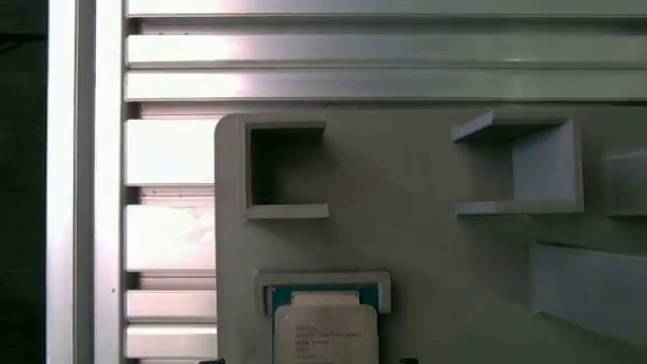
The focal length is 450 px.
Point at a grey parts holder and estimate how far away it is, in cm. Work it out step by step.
Position in the image: (540, 141)
Edges: (473, 163), (580, 158)
Size in pixels = √((580 − 473)² + (163 − 158)²) = 107 px
Physical size ≈ 4.6 cm
Distance = focal length × physical size ÷ size in pixels = 450 × 4.6 ÷ 107 = 19.3 cm
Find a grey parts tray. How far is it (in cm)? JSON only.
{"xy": [390, 172], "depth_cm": 20.2}
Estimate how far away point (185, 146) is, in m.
0.210
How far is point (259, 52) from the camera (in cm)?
21.1
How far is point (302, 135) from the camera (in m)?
0.182
